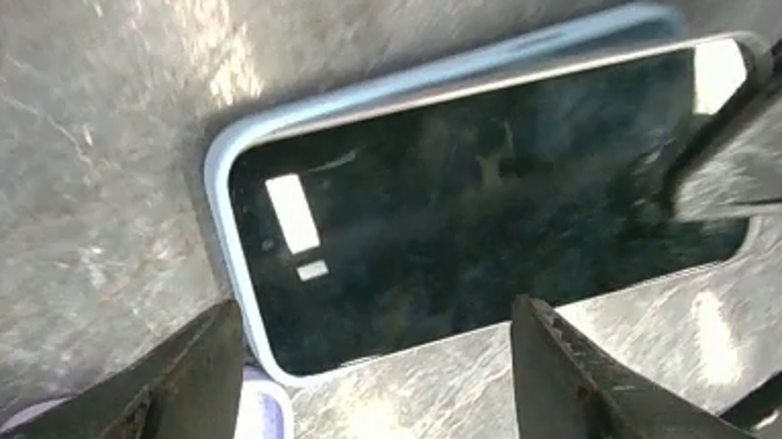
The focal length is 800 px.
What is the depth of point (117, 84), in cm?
18.4
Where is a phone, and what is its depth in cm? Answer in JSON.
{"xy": [384, 223], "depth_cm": 21.5}
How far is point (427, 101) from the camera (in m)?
0.209
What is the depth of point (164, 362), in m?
0.113
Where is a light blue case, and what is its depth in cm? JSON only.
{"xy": [644, 23], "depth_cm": 24.4}
